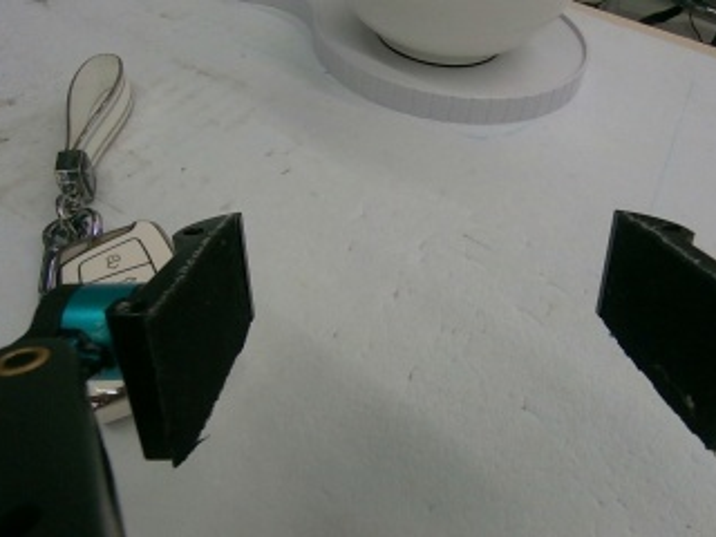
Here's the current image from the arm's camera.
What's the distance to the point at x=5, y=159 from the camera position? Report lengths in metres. approximately 0.215 m
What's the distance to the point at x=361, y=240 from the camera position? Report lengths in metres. approximately 0.194 m
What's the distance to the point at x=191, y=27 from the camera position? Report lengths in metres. approximately 0.299 m
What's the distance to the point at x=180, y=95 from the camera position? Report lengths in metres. approximately 0.253 m
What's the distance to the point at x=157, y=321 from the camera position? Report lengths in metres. approximately 0.072 m
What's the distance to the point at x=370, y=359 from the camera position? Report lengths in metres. approximately 0.161 m
